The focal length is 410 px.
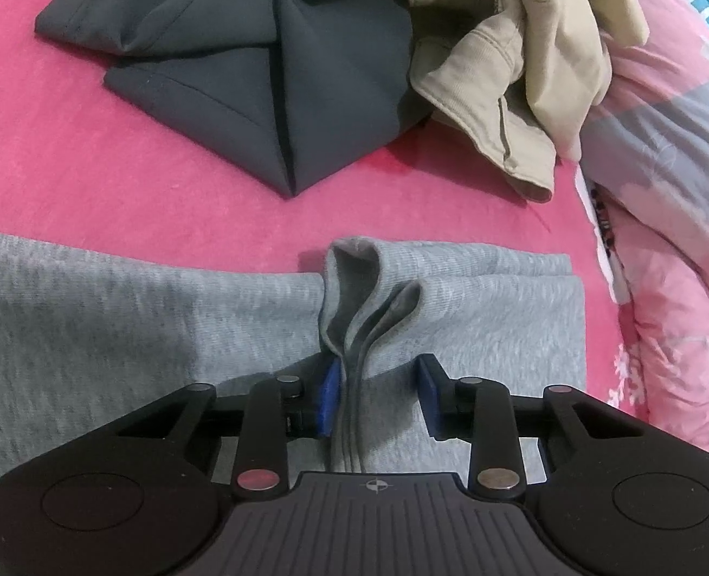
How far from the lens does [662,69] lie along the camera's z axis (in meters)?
0.260

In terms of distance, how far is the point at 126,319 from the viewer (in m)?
0.101

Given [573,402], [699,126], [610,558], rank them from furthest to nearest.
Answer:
[699,126] → [573,402] → [610,558]

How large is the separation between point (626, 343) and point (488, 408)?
407 millimetres

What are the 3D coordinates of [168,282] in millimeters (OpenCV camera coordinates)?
(-52, -1, 106)

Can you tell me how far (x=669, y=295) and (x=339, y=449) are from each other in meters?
0.392

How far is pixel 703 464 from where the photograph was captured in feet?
0.165

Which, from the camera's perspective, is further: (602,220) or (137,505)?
(602,220)

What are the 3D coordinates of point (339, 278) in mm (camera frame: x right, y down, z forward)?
(-5, -3, 138)

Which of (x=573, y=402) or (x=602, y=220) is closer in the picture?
(x=573, y=402)

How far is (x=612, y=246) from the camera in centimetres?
39.4

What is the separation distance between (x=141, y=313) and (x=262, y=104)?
9.5 cm

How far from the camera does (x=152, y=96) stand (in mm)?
124

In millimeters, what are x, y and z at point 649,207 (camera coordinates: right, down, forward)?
(298, -79, 328)

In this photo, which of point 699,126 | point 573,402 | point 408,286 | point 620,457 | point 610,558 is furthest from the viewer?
point 699,126

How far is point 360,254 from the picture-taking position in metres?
0.135

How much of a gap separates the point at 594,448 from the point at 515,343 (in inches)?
4.83

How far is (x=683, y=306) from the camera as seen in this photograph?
1.064 ft

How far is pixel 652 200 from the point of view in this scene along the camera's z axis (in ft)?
1.047

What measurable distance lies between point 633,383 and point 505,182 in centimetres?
30.0

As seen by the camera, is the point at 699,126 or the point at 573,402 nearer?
the point at 573,402

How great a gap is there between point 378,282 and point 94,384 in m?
0.094

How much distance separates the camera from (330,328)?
13.6 centimetres
